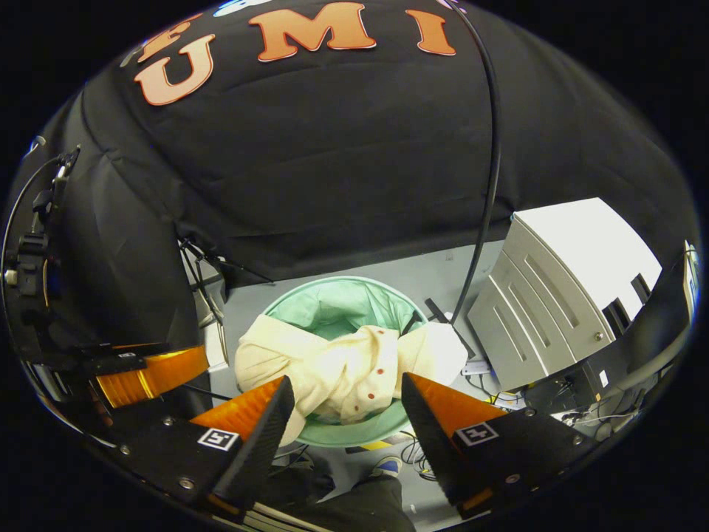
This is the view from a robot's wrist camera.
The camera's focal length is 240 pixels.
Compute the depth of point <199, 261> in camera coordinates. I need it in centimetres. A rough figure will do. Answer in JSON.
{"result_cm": 89}
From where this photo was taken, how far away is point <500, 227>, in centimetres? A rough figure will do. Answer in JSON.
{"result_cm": 105}
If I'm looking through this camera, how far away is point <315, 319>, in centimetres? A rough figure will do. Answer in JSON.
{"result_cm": 59}
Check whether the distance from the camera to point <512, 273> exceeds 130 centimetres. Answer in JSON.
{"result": false}
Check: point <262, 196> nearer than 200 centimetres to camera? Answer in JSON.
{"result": true}
